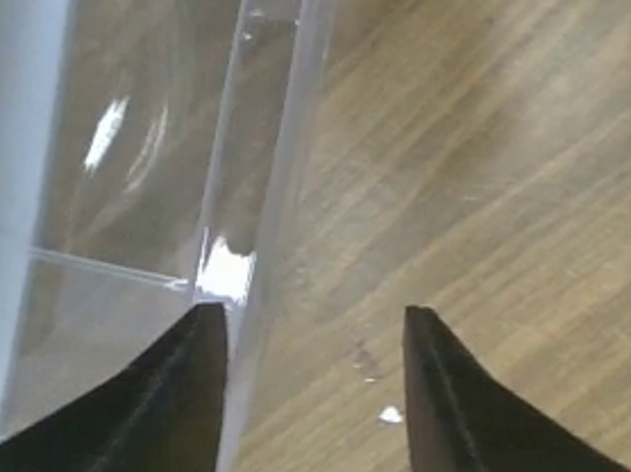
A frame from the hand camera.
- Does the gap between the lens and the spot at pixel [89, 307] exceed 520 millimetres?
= nope
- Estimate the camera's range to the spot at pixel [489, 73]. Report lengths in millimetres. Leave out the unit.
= 182
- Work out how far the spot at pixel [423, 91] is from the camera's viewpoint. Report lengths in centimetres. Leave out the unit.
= 18.6
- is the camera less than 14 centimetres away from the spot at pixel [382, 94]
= nope
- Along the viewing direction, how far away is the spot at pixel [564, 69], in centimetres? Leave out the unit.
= 18.0
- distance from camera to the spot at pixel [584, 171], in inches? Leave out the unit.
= 7.5
